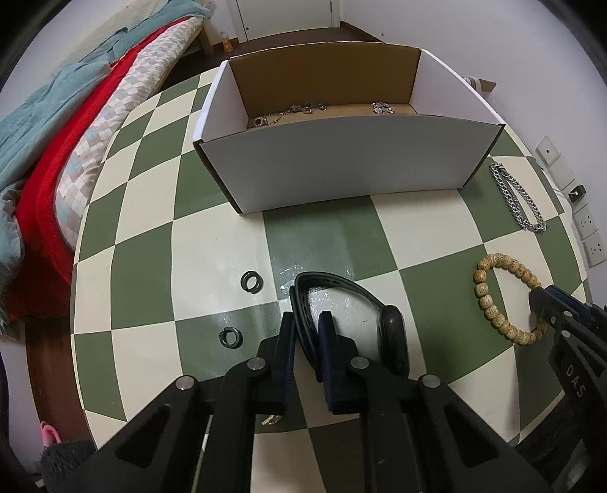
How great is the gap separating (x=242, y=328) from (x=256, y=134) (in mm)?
108

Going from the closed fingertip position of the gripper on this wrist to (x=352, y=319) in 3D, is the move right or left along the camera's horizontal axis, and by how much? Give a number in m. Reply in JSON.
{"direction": "right", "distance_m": 0.027}

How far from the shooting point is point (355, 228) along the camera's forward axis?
0.485 feet

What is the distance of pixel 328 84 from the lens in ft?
0.559

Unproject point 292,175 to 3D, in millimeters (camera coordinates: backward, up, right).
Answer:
(-126, 47, -8)

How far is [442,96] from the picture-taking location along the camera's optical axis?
13.3 cm

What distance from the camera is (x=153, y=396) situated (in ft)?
0.387

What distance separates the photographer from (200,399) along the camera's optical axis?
0.063 meters

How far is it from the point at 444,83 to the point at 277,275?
0.200 meters

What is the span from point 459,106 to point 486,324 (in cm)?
15.9

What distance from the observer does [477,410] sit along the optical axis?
0.097 metres

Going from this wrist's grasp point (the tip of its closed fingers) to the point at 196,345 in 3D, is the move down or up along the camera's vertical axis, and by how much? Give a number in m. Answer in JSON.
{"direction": "down", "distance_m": 0.022}

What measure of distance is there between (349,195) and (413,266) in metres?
0.064

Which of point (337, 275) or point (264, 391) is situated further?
point (337, 275)

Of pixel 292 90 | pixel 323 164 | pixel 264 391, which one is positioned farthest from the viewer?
pixel 292 90

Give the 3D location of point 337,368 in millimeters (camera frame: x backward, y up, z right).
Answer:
(-78, -41, 12)

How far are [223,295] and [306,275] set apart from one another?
0.056m

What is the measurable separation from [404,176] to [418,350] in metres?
0.109

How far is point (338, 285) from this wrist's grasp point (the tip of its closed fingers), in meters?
0.027

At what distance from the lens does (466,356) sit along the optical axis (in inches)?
4.41

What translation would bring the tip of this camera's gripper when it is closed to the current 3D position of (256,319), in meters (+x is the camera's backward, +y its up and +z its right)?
(-0.003, -0.002, -0.029)

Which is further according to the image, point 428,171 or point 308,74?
point 308,74

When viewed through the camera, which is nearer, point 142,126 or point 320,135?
point 320,135

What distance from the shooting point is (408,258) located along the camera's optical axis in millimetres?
138

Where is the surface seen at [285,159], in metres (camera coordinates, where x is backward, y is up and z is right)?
(-0.113, 0.051, -0.011)

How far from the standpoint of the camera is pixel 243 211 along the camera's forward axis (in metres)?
0.155

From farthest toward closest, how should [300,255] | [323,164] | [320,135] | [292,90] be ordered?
[292,90] > [300,255] > [323,164] > [320,135]
